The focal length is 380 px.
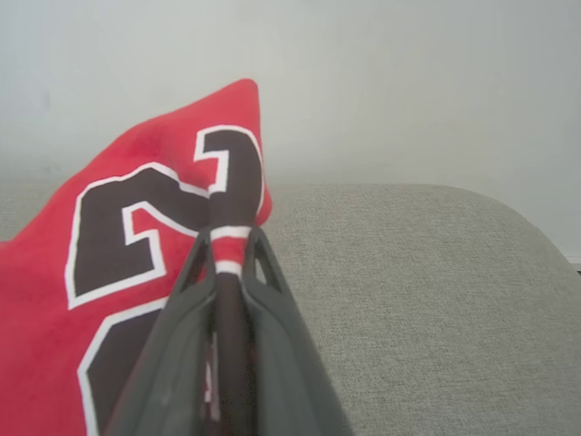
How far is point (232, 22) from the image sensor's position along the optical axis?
0.34 meters

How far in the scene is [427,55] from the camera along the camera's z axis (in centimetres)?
40.2

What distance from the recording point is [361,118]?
44.5 centimetres

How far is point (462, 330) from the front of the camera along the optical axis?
23.1 centimetres

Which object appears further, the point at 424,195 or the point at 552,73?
the point at 552,73

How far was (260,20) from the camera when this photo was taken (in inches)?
13.76

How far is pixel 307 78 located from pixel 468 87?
18.2 centimetres

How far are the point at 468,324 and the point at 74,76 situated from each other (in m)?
0.40

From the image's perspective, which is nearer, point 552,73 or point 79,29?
point 79,29

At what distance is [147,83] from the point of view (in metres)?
0.37

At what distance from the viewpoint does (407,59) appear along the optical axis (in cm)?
40.2

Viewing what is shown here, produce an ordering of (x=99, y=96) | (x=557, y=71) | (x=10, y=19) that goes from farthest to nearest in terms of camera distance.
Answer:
(x=557, y=71) > (x=99, y=96) > (x=10, y=19)

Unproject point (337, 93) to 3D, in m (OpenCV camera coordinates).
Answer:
(0.052, -0.139, 0.420)

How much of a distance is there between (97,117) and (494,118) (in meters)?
0.46

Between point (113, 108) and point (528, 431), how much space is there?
0.42 meters

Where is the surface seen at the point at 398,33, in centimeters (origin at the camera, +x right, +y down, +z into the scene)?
(10.9, -18.7, 38.1)

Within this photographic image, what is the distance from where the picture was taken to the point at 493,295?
10.02 inches

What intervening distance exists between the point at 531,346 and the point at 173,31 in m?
0.37

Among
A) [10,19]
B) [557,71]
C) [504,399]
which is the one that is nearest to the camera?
[504,399]

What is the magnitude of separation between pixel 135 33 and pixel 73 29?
0.06 m

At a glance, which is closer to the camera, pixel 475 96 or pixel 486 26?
pixel 486 26

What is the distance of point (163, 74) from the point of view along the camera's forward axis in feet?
1.21

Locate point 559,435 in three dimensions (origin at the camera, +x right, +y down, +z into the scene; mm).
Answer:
(130, 105, 197)
